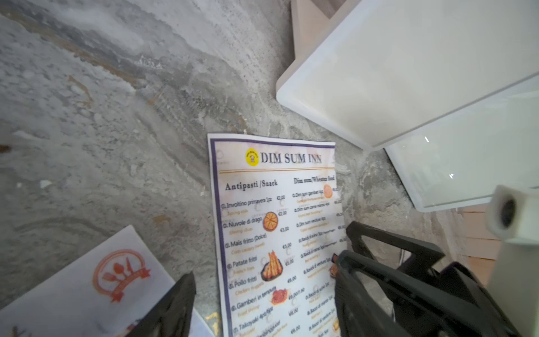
Is the DIM SUM INN menu at (281,235) within 2 inches of the gripper's line of approach? yes
How far does the TCP still need to travel forward to reach the level of the DIM SUM INN menu at (281,235)? 2.2 inches
